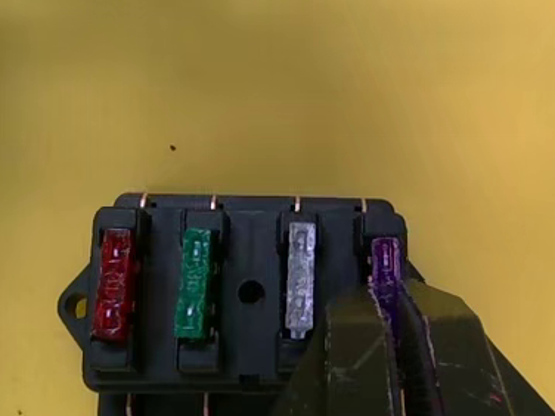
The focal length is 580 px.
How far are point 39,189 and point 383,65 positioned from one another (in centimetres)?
9.6

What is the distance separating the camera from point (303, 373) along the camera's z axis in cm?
7.1

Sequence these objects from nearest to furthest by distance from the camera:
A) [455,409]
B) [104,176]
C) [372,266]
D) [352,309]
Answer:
1. [455,409]
2. [352,309]
3. [372,266]
4. [104,176]

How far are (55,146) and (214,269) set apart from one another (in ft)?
0.196

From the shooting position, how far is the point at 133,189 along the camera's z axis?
0.490 feet

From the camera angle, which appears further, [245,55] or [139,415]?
[245,55]

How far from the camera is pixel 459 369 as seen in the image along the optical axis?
6.6 cm

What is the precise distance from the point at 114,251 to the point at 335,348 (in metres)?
0.065

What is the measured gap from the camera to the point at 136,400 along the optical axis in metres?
0.128

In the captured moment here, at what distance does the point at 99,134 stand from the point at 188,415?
0.074m

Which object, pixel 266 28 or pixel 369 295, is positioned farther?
pixel 266 28

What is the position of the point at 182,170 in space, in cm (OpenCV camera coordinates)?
(-2.4, -0.9, 15.1)

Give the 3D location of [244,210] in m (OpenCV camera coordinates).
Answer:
(-0.007, 0.001, 0.134)

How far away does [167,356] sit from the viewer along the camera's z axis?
0.396 feet

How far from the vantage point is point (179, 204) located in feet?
0.444

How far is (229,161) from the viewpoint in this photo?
15.2cm

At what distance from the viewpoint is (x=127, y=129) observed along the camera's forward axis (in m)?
0.155

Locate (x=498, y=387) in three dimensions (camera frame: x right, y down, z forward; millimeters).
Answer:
(26, 21, 64)

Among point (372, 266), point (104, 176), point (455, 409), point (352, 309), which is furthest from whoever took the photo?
point (104, 176)

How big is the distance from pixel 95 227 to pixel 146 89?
0.158 ft

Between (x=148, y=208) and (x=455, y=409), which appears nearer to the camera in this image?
(x=455, y=409)

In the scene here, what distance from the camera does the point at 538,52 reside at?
16.4 cm

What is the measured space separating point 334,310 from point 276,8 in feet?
0.365
